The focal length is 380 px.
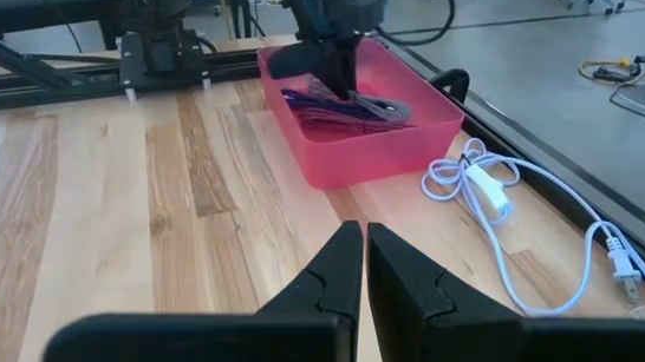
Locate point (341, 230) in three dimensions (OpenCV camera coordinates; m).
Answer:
(0.005, 0.013, 0.099)

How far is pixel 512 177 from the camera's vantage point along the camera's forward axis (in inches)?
17.27

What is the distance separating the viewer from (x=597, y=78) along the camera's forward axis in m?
2.893

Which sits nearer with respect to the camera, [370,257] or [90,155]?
[370,257]

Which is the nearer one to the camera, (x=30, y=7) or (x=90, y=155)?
(x=90, y=155)

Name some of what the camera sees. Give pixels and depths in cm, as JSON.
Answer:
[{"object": "pink bin", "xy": [362, 139], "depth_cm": 37.4}]

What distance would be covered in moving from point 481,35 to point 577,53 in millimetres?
816

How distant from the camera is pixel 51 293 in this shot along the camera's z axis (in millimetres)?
306

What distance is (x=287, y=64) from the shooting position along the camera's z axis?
439 mm

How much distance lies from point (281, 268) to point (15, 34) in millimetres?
757

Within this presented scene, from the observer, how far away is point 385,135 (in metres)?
0.381

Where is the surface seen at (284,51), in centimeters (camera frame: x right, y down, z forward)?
(-4.5, -15.2, 44.9)

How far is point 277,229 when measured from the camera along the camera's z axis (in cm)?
36.8

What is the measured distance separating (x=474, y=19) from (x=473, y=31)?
0.353 meters

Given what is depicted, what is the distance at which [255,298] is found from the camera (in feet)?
1.016

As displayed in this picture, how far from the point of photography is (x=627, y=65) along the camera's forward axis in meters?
2.932

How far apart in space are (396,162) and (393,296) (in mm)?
350

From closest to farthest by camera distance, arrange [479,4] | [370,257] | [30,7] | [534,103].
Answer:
[370,257], [30,7], [534,103], [479,4]
